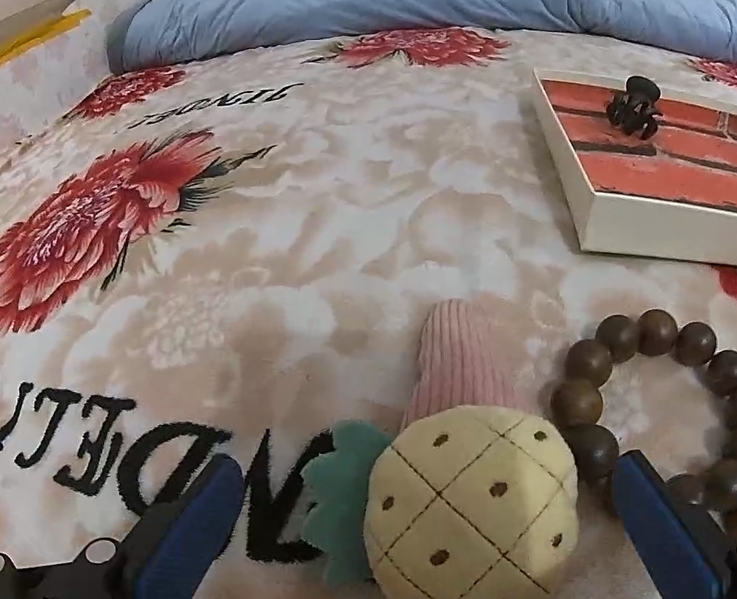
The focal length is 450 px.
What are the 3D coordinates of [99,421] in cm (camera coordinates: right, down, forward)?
(-12.6, 5.2, 17.5)

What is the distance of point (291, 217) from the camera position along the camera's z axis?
10.42 inches

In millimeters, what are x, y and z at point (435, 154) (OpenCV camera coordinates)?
(45, -102, 301)

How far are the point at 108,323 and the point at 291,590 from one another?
17.9cm

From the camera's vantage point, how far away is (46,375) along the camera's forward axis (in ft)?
0.664

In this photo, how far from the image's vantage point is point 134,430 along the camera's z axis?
169mm

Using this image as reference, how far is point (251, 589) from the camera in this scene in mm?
116

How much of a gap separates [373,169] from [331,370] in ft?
0.548

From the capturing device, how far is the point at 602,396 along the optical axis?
6.06 inches

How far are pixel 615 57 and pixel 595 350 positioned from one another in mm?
590

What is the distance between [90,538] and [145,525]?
0.099 m

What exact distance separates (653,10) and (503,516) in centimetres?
86.9

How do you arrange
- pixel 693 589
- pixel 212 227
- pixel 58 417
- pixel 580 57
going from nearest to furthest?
1. pixel 693 589
2. pixel 58 417
3. pixel 212 227
4. pixel 580 57

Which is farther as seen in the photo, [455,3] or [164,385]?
[455,3]

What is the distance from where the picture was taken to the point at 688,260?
0.197 metres

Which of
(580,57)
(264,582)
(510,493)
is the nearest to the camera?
(510,493)

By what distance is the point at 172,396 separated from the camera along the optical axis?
0.180m

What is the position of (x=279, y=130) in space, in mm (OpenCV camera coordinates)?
(-82, -151, 379)

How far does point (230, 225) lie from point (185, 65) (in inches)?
29.28

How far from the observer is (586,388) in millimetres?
142

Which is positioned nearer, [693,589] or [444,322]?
[693,589]

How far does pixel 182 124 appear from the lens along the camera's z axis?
1.466 ft

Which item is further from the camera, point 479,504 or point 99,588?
point 479,504
